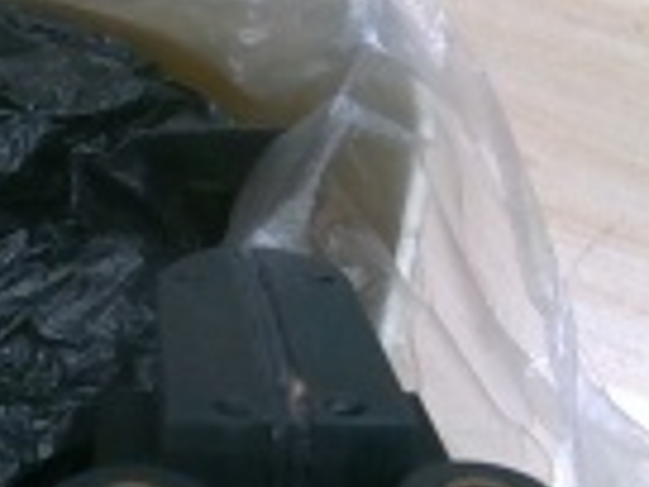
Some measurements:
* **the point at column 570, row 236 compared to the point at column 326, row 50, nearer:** the point at column 326, row 50
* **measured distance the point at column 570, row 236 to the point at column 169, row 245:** 6 in
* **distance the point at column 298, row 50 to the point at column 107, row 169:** 1 in
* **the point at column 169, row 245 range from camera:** 5 in
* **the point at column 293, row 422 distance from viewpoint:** 3 in
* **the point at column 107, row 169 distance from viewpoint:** 5 in
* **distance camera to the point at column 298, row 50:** 5 in
